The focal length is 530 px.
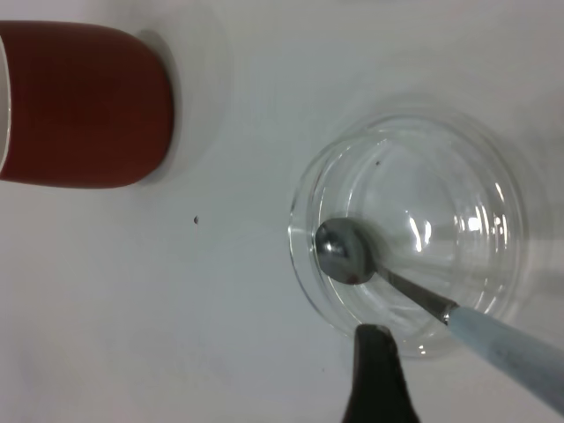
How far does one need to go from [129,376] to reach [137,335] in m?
0.035

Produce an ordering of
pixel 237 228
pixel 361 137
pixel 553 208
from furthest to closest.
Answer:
pixel 237 228 > pixel 361 137 > pixel 553 208

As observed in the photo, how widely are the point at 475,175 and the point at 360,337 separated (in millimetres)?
90

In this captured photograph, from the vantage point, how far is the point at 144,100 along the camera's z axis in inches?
11.47

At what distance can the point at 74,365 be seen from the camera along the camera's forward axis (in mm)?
453

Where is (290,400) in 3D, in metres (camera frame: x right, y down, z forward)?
(0.006, 0.088, 0.257)

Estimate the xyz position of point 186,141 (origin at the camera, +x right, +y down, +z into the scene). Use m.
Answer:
(-0.052, -0.042, 0.304)

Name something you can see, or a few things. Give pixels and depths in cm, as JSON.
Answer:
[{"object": "red cup", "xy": [84, 106], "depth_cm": 26.9}, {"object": "blue spoon", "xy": [343, 251], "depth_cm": 21.5}, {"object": "cup lid", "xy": [441, 176], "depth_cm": 19.0}]

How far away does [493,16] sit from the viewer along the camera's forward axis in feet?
0.569

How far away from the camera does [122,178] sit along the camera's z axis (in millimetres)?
308

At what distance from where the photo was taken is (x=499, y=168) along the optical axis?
175mm

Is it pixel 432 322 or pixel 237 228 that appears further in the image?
pixel 237 228

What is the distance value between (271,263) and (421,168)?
0.306 feet

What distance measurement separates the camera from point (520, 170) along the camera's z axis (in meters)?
0.170

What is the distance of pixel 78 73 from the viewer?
0.878ft

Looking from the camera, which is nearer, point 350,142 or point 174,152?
point 350,142

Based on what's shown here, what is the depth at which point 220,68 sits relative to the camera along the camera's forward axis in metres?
0.277

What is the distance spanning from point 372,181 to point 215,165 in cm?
10.3
